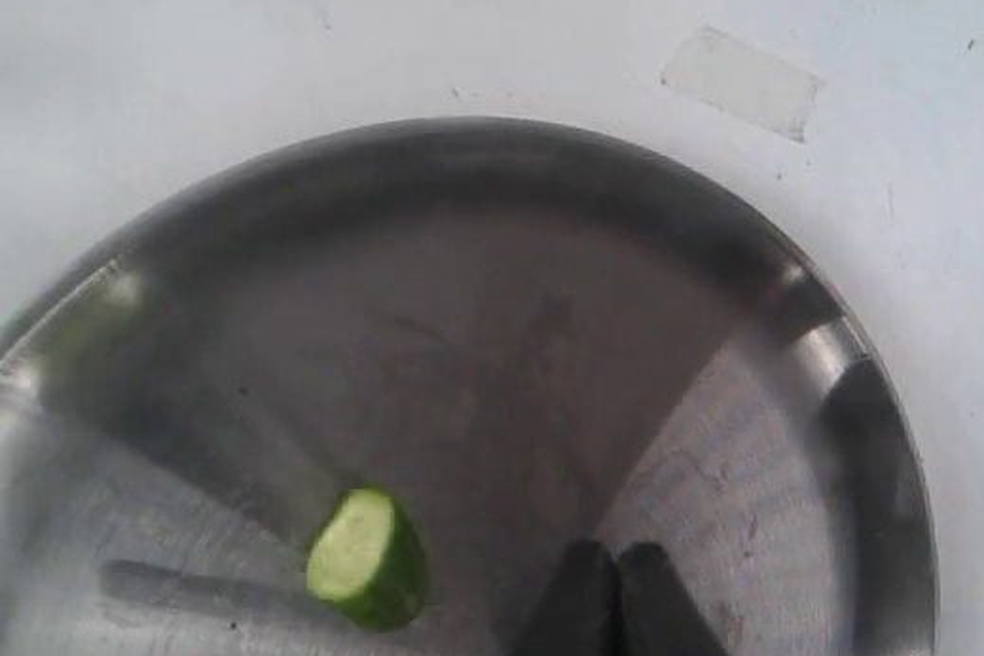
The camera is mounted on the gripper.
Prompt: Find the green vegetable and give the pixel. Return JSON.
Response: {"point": [368, 558]}

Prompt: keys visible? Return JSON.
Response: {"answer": false}

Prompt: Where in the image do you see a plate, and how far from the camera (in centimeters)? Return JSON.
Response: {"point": [571, 311], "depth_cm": 22.8}

